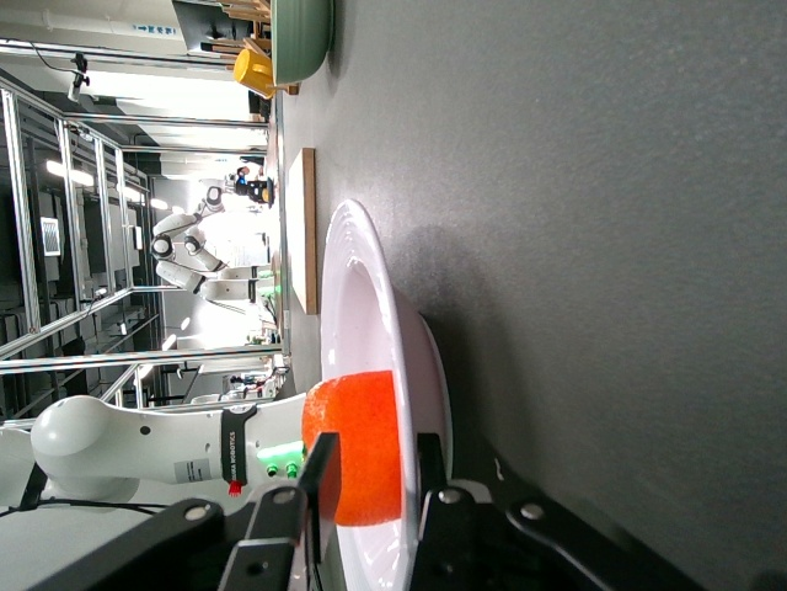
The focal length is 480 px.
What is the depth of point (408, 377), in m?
0.164
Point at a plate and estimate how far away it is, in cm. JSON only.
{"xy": [370, 265], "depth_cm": 18.7}
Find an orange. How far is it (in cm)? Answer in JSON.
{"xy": [363, 445], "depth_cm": 18.8}
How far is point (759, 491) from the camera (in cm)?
7.7
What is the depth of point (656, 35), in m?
0.093
